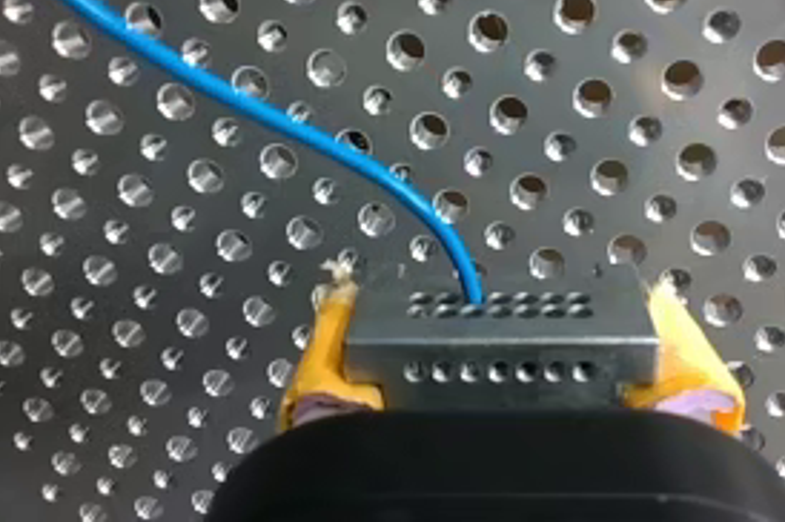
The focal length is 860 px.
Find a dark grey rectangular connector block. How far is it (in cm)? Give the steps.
Position in the image: (534, 351)
Endpoints: (346, 349), (653, 337)
Span in pixels = √((653 − 346)² + (349 − 337)²) = 307 px
Physical span ≈ 3.9 cm
Depth = focal length × physical span / span in pixels = 860 × 3.9 / 307 = 10.9 cm
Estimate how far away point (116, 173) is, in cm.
22.3
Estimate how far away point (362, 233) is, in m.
0.22
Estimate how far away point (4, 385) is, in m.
0.26
